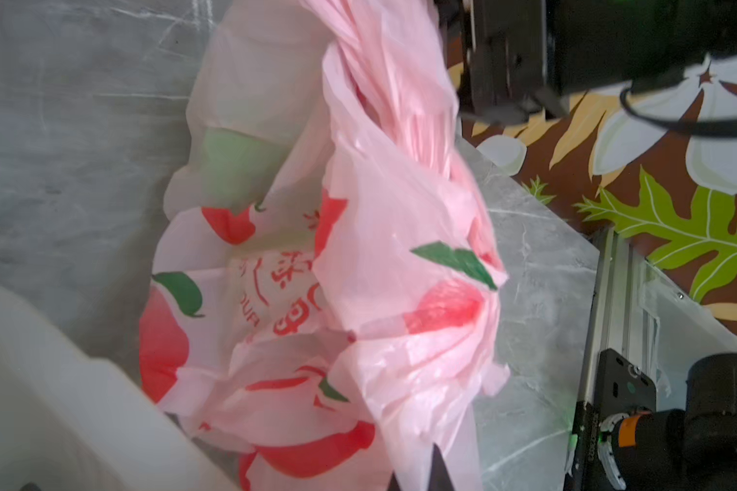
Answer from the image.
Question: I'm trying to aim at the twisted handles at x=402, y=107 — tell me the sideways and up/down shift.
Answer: Shift it 0.2 inches to the left and 3.4 inches up.

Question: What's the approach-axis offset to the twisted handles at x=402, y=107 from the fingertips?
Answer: 2.8 inches or so.

